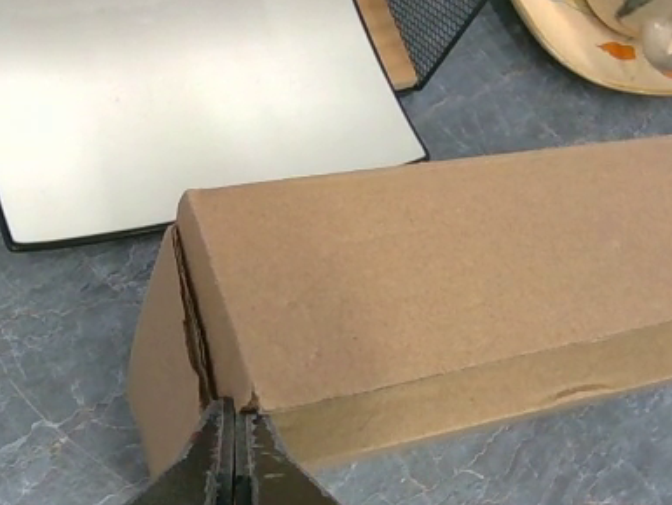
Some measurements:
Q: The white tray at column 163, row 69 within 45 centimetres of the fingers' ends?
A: yep
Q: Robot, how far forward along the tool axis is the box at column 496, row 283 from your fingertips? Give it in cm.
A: The forward distance from the fingertips along the gripper's axis to the box at column 496, row 283 is 3.0 centimetres.
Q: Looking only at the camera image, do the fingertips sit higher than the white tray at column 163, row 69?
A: Nope.
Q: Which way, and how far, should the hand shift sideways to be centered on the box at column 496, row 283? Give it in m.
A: Laterally, the box at column 496, row 283 lies away from the gripper tips by 0.061 metres right.
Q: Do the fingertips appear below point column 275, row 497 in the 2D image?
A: Nope.
